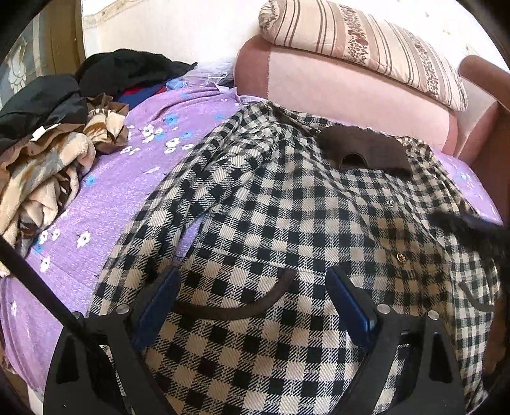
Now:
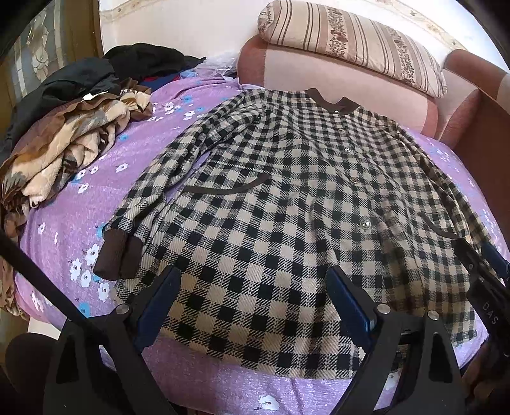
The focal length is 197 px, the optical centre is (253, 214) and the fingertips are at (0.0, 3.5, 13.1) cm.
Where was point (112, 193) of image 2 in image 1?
[75, 289]
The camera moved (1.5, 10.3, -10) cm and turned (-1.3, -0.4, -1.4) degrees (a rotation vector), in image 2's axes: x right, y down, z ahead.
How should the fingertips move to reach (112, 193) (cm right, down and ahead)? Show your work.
In image 1: (75, 289)
Lens distortion: too large to triangulate
Depth ≈ 23.9 cm
Right of the camera ≈ -21.0 cm
Down from the camera ≈ -3.0 cm
From the fingertips = (right, down, depth) - fingertips = (-21.0, -3.0, 23.9) - (0.0, 3.5, 13.1) = (-21.0, -6.5, 10.8) cm
Would closing now pinch that exact spot? no
